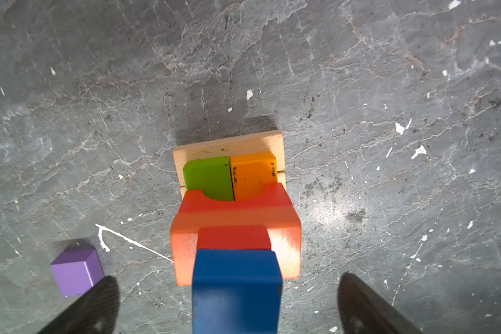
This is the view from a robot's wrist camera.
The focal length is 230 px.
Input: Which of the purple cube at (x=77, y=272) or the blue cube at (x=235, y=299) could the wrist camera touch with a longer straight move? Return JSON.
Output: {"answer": "the purple cube"}
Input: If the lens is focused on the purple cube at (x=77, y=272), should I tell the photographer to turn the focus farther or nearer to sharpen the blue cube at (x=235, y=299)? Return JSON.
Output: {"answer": "nearer"}
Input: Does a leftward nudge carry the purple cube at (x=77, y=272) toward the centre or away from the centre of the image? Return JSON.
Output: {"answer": "away from the centre"}
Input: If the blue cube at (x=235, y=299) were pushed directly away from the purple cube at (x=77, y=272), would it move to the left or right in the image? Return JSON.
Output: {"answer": "right"}
